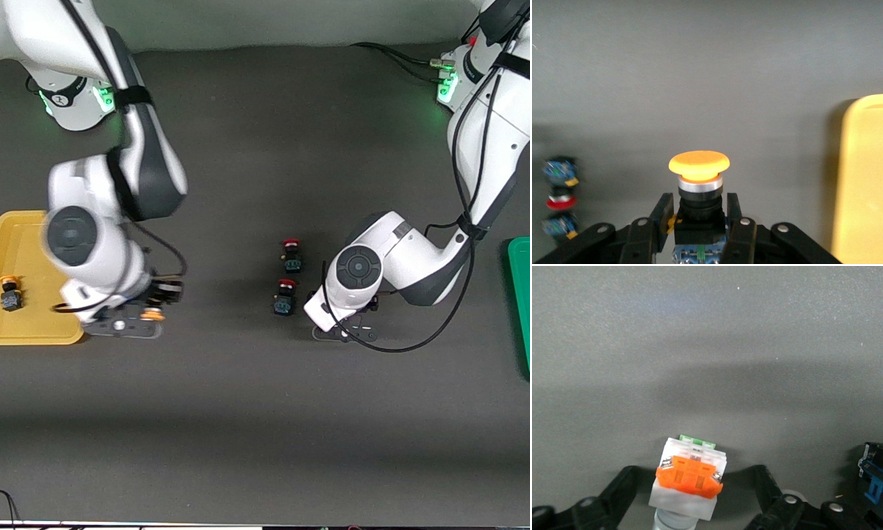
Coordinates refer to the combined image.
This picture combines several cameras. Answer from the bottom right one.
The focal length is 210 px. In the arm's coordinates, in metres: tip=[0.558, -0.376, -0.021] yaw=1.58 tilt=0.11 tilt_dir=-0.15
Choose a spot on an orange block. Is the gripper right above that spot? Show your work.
Orange block: at (690, 478)
Where the gripper would land: (696, 480)
Error right in the picture ≈ 0.001 m
Error up in the picture ≈ 0.029 m
Picture right, in the arm's axes = (cos(yaw), sin(yaw)) = (cos(1.58), sin(1.58)) = (-0.009, 1.000)
Picture up, in the arm's axes = (-sin(yaw), cos(yaw)) = (-1.000, -0.009)
Move = error right × picture right + error up × picture up = 0.001 × (-0.009, 1.000) + 0.029 × (-1.000, -0.009) = (-0.029, 0.001) m
New position = tip + move = (0.558, -0.376) + (-0.029, 0.001) = (0.529, -0.375) m
Length of the move = √((-0.029)² + 0.001²) = 0.029 m
Lined up (within 0.02 m)? 0.029 ≥ 0.02, so no
